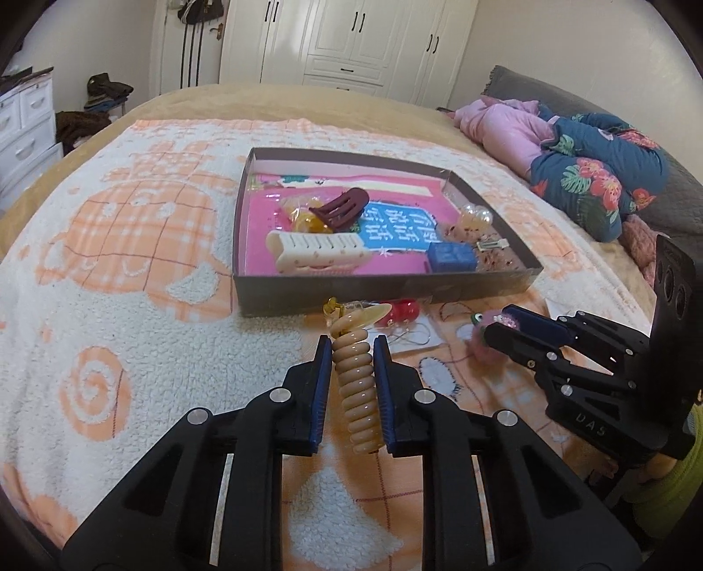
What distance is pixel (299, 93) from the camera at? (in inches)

Roughly 37.6 inches from the viewpoint.

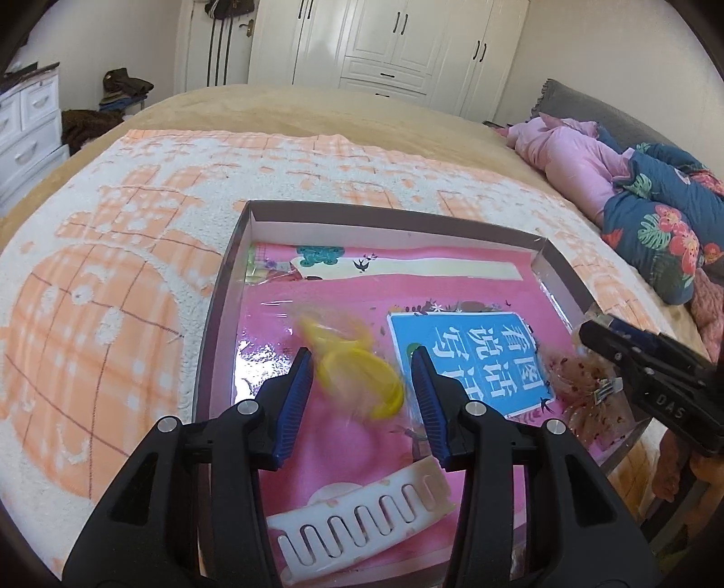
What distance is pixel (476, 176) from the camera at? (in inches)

Roughly 18.0 inches from the viewpoint.

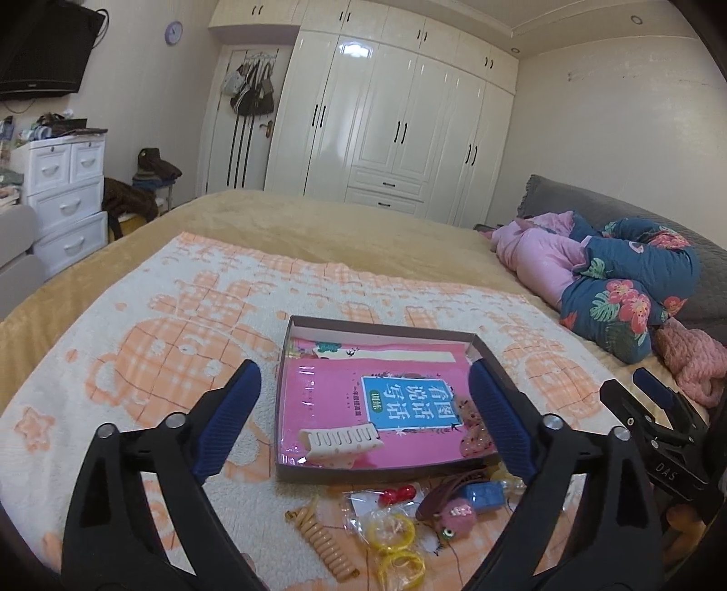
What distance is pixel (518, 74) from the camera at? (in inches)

Roughly 82.0 inches from the viewpoint.

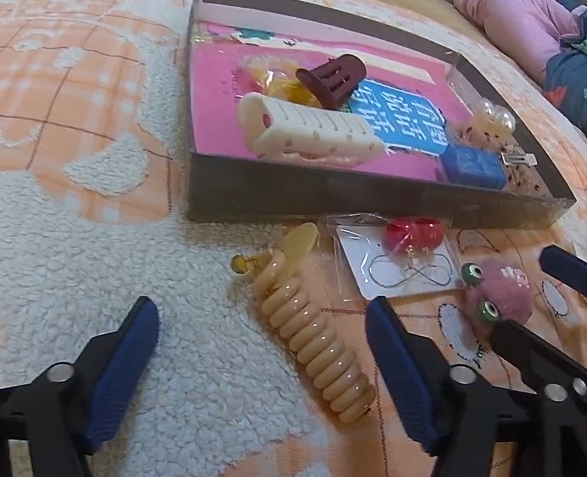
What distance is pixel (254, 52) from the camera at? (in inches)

Roughly 9.8 inches from the viewpoint.

